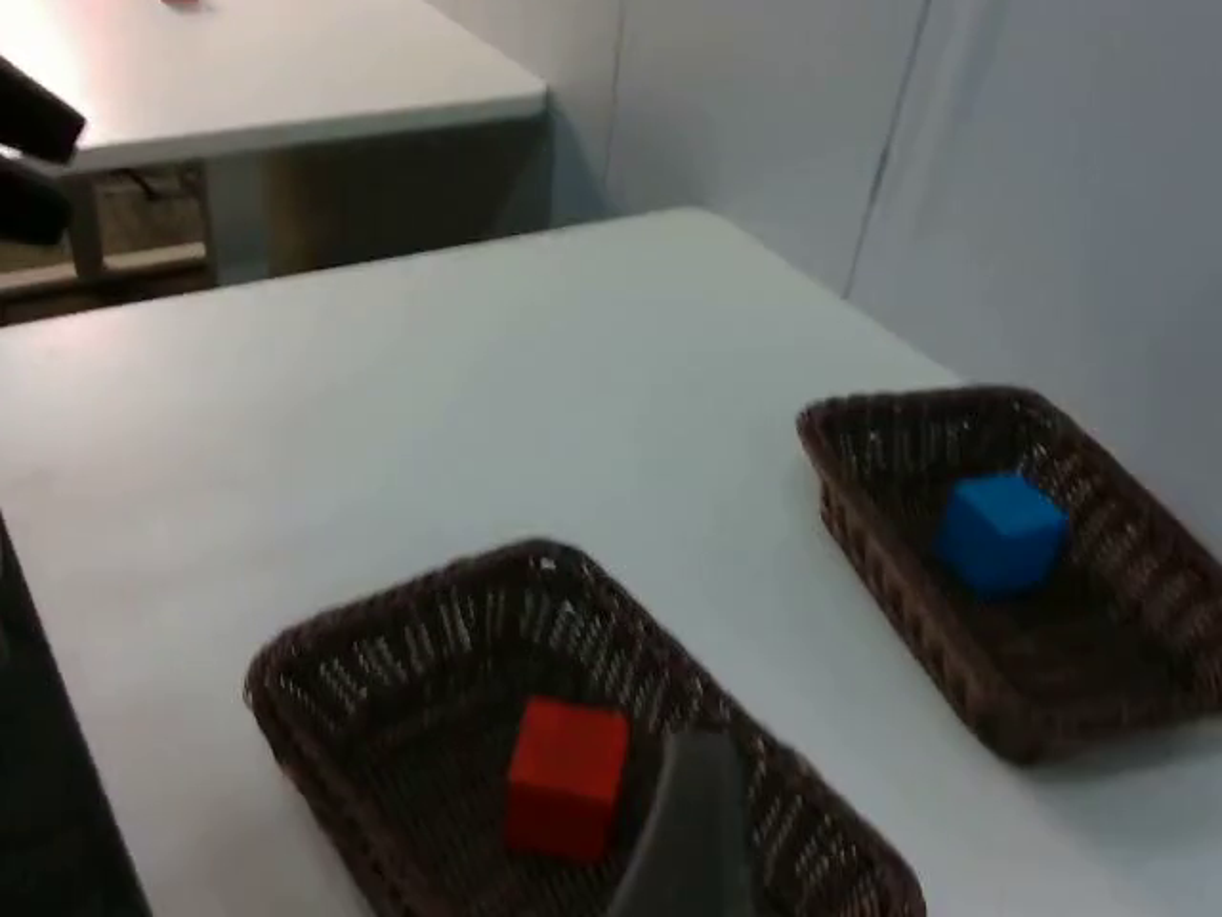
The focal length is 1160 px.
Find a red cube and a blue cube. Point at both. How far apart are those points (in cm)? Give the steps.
Red cube: pixel (569, 753), depth ≈ 52.1 cm
Blue cube: pixel (1003, 530), depth ≈ 67.7 cm
Gap in the image plane ≈ 26.3 cm
Depth gap = 67.7 - 52.1 = 15.6 cm
Straight-line distance = √(gap in the image plane² + depth gap²) = √(26.3² + 15.6²) = 30.6 cm
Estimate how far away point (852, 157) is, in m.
0.982
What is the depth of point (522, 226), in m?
1.484
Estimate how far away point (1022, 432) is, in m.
0.797
